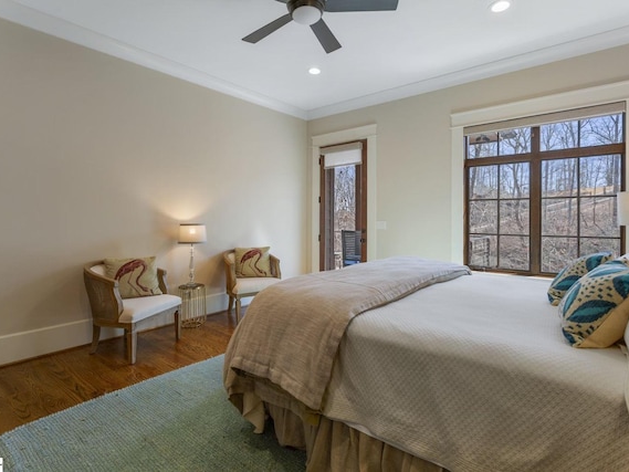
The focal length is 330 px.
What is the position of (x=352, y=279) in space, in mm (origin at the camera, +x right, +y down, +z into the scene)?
(226, 260, 1967)

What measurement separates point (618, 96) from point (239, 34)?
350 cm

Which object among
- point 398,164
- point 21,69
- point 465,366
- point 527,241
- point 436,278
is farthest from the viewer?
point 398,164

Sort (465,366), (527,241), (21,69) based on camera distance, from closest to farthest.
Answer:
1. (465,366)
2. (21,69)
3. (527,241)

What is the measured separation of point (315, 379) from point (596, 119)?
3.70m

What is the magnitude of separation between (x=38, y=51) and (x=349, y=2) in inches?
104

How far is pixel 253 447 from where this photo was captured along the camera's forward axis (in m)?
1.69

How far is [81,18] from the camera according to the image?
279cm

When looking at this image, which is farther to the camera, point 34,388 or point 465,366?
point 34,388

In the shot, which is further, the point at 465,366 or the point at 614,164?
the point at 614,164

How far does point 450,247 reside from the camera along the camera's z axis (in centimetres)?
391

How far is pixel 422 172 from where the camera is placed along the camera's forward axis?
412cm

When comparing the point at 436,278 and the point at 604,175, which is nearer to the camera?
the point at 436,278

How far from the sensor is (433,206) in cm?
403

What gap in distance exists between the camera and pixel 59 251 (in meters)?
2.91

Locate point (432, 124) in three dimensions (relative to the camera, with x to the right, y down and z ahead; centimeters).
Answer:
(146, -138, 403)

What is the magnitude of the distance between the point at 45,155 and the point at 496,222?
179 inches

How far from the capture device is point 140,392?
87.2 inches

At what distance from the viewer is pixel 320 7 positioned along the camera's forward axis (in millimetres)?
2223

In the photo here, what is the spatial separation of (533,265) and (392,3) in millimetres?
2931

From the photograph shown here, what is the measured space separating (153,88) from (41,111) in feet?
3.50

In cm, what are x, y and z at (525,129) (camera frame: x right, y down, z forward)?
(228, -114, 354)

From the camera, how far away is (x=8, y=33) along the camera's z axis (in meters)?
2.63
